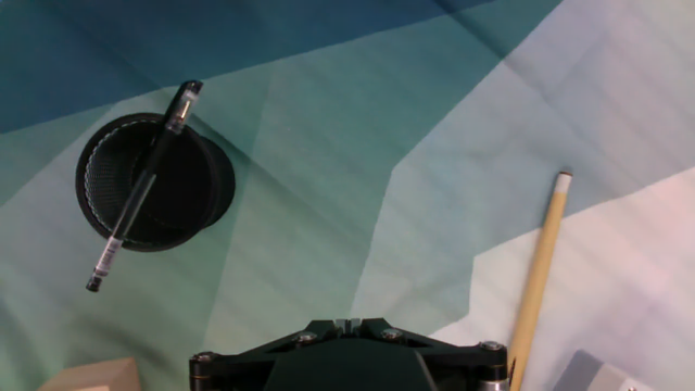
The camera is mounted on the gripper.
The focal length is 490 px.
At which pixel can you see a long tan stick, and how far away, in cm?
(539, 276), 44.1 cm
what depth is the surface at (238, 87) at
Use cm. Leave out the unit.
41.8
